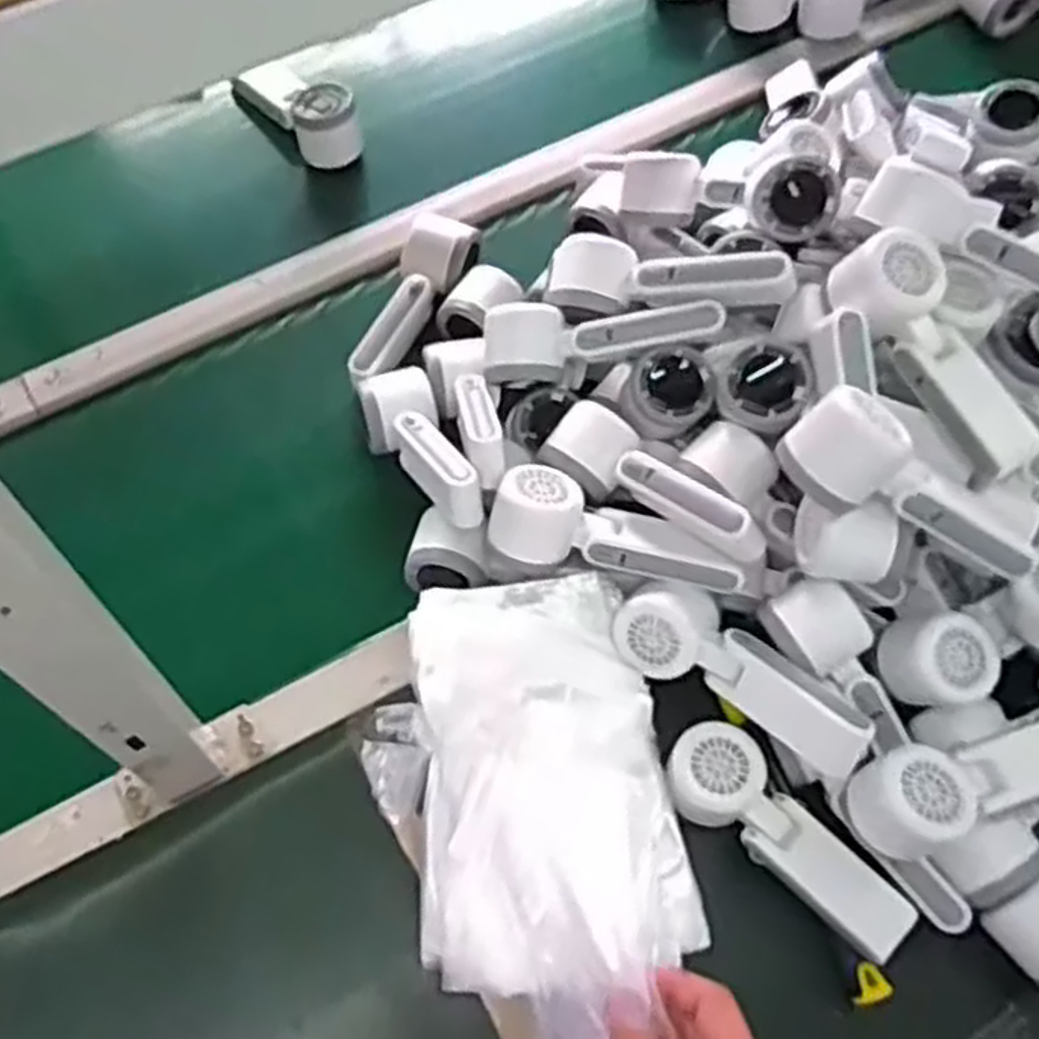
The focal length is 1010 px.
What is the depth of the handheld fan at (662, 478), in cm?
66.9
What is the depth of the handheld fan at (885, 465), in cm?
60.0
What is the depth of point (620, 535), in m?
0.65
